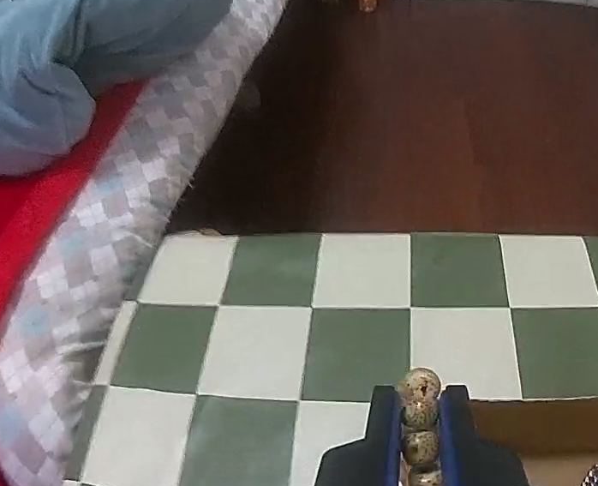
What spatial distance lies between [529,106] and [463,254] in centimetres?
116.4

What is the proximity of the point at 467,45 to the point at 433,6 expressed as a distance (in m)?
0.41

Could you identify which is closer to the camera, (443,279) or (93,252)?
(443,279)

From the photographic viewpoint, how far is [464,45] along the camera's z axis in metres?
1.70

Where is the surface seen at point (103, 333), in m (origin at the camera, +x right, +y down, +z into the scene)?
(-0.184, 0.079, 0.458)

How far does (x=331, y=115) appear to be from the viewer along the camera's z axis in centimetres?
145.4

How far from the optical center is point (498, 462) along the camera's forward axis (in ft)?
0.27

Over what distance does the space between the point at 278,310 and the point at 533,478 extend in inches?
8.86

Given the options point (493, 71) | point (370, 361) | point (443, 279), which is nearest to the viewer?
point (370, 361)

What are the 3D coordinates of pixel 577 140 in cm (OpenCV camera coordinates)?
(73.3, -28.6, 124.6)

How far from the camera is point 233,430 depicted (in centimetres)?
34.1

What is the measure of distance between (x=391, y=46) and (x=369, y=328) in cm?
157.0

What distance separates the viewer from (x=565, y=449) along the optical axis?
0.28 meters

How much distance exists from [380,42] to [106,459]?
1.72m

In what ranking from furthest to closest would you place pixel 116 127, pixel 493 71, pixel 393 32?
pixel 393 32, pixel 493 71, pixel 116 127

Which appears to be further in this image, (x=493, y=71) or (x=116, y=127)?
(x=493, y=71)

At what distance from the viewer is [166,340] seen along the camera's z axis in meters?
0.40

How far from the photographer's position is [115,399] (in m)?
0.37

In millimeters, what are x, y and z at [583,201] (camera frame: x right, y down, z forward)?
(648, -103, 1083)

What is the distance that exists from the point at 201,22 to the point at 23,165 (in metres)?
0.28

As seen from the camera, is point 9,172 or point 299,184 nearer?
point 9,172

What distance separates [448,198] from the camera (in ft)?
3.76

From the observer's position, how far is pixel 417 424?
0.11 m
